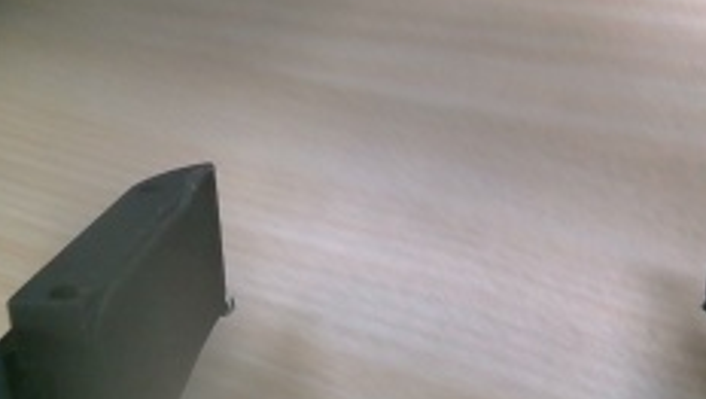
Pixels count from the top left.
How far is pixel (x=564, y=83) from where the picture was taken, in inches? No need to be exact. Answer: 5 inches
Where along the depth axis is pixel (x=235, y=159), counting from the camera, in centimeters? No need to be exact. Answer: 14 centimeters
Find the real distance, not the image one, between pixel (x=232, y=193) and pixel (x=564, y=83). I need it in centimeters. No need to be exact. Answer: 7 centimeters
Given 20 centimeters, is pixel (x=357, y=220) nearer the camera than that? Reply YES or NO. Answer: YES
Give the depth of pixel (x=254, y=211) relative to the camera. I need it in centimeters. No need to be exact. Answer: 13 centimeters
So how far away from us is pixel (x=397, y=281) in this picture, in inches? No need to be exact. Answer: 5 inches
